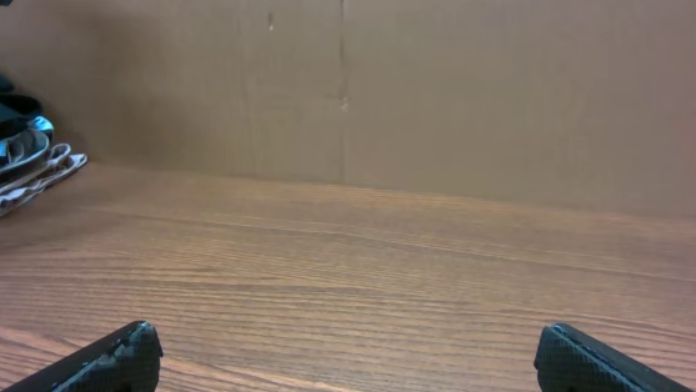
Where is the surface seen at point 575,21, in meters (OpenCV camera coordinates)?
(0.279, -0.214, 0.493)

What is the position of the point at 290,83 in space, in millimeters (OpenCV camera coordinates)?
(-84, -165, 590)

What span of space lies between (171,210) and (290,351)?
31.7cm

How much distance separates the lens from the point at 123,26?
1.937 ft

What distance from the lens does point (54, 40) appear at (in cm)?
61.8

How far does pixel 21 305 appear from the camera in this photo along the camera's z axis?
1.245 feet

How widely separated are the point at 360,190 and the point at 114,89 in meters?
0.425

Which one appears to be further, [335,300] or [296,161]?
[296,161]

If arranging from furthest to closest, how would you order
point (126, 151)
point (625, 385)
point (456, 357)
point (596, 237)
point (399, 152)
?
point (126, 151)
point (399, 152)
point (596, 237)
point (456, 357)
point (625, 385)

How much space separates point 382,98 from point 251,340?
0.375 meters

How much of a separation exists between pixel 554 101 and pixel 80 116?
2.430ft

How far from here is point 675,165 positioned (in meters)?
0.550

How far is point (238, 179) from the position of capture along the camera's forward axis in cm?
66.7

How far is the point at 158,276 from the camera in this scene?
0.424 metres

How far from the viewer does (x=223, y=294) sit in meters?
0.401

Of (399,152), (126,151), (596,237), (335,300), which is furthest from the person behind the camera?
(126,151)

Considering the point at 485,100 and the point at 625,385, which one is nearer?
the point at 625,385

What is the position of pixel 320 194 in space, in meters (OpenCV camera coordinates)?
(-0.042, -0.003, 0.618)

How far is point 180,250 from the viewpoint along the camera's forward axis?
473 mm

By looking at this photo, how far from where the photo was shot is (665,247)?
1.635ft

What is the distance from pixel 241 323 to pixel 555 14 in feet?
1.653

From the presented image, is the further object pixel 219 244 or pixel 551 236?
pixel 551 236

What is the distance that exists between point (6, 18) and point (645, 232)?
3.193 feet
